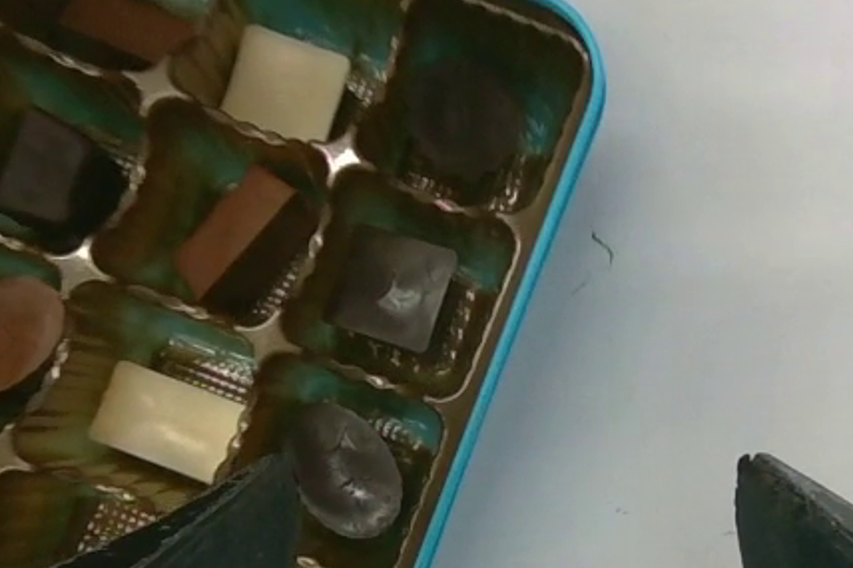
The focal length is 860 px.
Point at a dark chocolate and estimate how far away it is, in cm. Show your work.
Position in the image: (461, 102)
Edge pixels: (441, 62), (486, 173)
Size in pixels = √((486 − 441)² + (173 − 62)²) = 120 px
Real size ≈ 2.7 cm
Distance from the camera = focal length × real size ÷ size in pixels = 860 × 2.7 ÷ 120 = 19.4 cm
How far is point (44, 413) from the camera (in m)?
0.186
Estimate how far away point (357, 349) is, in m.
0.205
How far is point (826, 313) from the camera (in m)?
0.244
